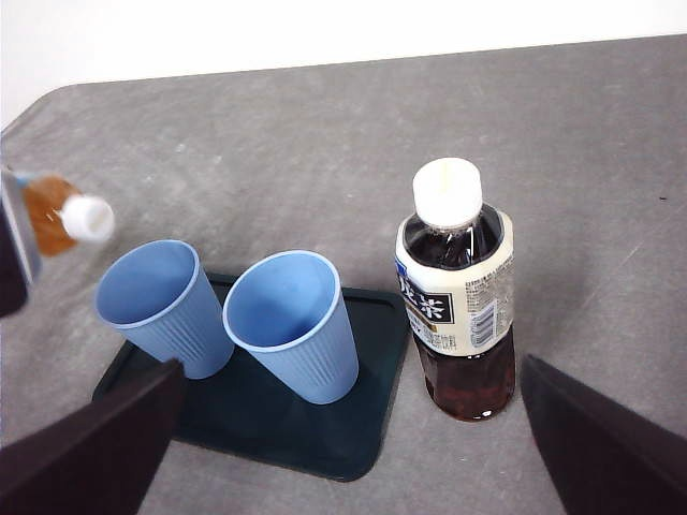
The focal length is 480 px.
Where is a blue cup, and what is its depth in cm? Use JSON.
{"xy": [156, 297], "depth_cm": 41.3}
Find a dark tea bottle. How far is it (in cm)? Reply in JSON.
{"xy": [454, 246], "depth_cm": 23.0}
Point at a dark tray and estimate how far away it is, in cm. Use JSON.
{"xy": [239, 412], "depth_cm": 39.5}
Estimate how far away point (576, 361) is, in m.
0.366
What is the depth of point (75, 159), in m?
0.726
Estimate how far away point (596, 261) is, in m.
0.416
